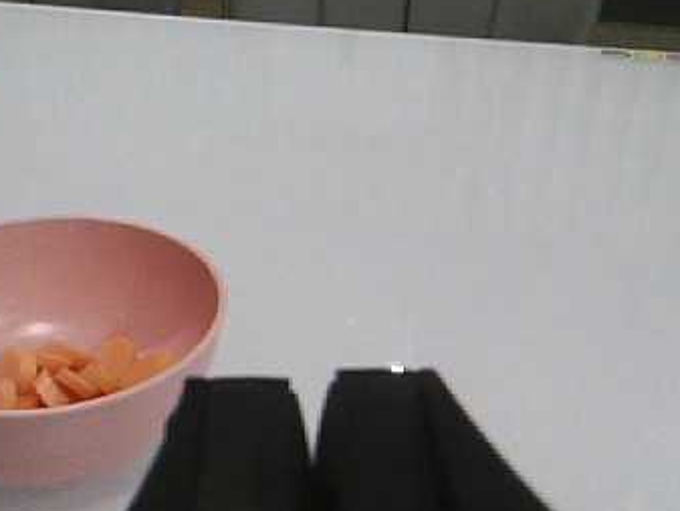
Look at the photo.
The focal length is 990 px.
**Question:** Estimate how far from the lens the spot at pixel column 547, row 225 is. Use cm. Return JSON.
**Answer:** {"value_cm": 58.0}

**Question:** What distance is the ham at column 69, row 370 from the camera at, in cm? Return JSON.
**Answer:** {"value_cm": 39.7}

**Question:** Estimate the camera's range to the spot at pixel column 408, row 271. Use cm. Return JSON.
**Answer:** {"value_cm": 52.0}

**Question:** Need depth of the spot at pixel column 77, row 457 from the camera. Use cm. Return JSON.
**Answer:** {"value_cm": 33.0}

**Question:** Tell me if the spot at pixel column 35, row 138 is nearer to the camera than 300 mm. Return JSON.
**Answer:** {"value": false}

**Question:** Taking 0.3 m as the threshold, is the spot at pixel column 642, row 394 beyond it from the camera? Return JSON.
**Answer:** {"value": true}

